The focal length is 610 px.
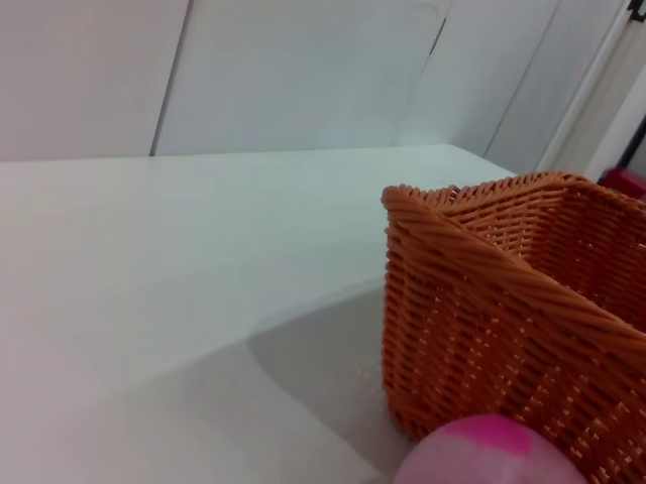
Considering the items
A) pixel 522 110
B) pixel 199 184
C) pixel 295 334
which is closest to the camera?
pixel 295 334

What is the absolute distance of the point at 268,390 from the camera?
0.941 feet

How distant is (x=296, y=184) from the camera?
540mm

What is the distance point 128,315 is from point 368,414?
0.413 ft

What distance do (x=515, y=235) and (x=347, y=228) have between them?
0.143 m

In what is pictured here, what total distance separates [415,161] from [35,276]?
528 millimetres

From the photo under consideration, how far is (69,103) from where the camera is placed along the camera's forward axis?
38.3cm

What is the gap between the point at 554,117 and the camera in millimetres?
1216

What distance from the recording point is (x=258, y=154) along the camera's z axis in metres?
0.564

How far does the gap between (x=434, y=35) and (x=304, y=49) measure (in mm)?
231

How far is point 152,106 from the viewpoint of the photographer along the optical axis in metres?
0.436

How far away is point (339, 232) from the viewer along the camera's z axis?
0.479 metres

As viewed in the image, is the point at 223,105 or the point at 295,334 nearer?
the point at 295,334

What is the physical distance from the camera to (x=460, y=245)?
0.725 feet

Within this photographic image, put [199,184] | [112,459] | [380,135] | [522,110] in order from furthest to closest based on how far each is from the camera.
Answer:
[522,110]
[380,135]
[199,184]
[112,459]

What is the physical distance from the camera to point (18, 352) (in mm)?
256

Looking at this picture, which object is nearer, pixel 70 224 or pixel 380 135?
pixel 70 224

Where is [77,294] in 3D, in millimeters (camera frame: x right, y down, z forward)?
(-116, 24, 300)

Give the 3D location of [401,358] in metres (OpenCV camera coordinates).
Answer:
(0.036, 0.048, 0.260)

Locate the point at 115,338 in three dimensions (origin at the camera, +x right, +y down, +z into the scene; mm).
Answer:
(-92, 43, 282)

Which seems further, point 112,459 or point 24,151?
point 24,151

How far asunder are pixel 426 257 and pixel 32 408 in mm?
159

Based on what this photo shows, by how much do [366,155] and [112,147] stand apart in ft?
1.093
